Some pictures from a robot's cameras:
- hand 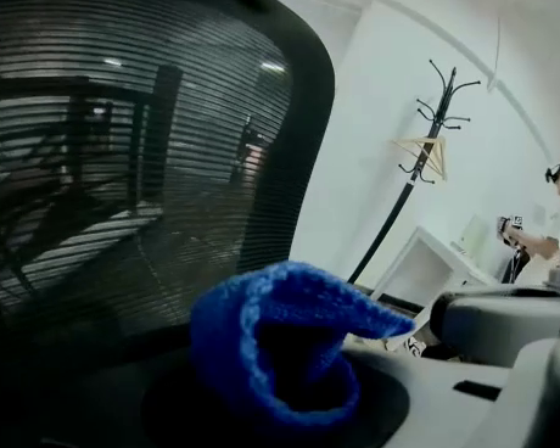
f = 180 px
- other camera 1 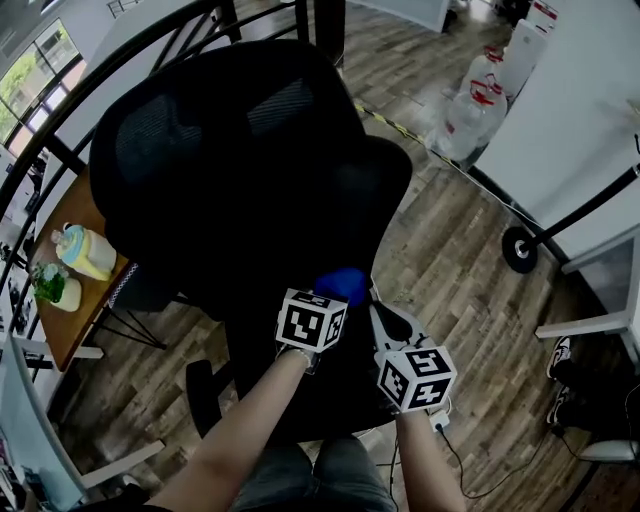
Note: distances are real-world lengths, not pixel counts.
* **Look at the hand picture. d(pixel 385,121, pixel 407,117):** 16 cm
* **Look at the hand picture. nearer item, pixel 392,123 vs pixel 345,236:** pixel 392,123
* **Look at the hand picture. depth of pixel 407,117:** 100 cm
